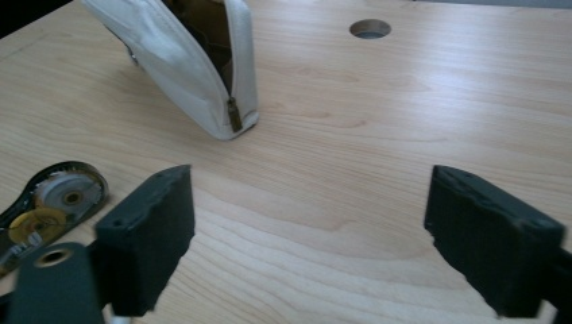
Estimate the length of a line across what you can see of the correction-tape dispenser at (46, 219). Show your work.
Actual span ≈ 4.2 cm
Edges: (25, 188), (58, 237)
Span in the image = √((58 − 25)² + (237 − 188)²) = 59 px
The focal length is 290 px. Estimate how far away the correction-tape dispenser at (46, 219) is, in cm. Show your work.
Distance = focal length × actual span / span in the image = 290 × 4.2 / 59 = 20.6 cm
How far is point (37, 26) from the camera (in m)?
0.483
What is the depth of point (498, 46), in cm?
30.4
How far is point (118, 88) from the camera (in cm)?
33.5
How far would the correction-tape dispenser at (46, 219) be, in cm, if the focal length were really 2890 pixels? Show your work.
Distance = focal length × actual span / span in the image = 2890 × 4.2 / 59 = 205.7 cm
